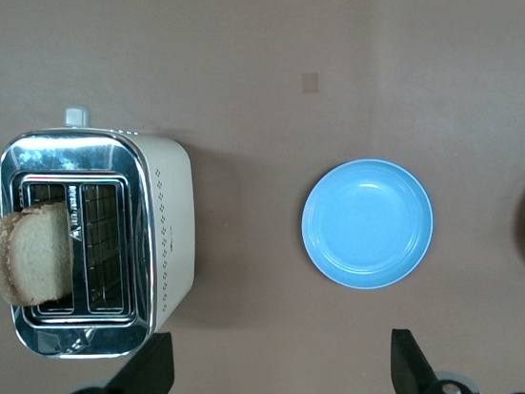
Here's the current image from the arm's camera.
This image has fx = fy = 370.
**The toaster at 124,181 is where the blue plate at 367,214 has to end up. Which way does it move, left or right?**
Left.

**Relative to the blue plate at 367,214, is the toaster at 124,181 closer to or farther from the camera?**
Closer.

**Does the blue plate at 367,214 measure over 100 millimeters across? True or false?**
True.

